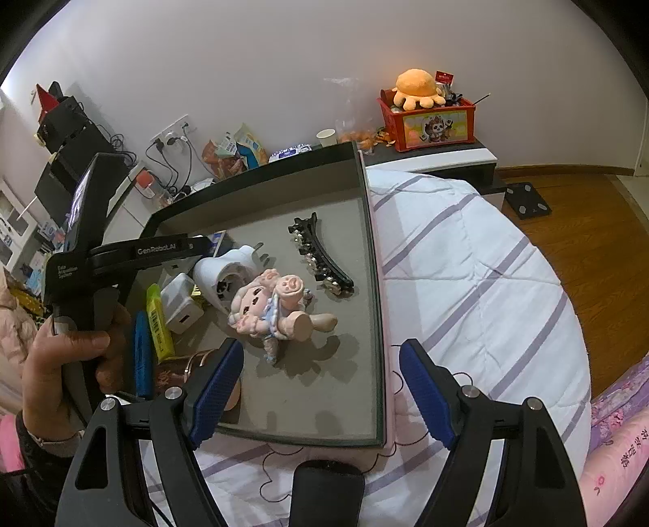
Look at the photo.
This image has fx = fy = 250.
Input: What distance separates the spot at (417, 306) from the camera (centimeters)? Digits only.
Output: 16.7
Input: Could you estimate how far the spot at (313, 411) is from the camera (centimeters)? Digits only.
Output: 15.0
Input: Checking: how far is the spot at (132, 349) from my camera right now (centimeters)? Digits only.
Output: 22.2
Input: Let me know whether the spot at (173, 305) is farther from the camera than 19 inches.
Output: No.
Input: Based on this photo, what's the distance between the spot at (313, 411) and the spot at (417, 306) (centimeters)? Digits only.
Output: 10.2
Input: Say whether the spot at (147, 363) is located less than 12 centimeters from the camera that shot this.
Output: No.
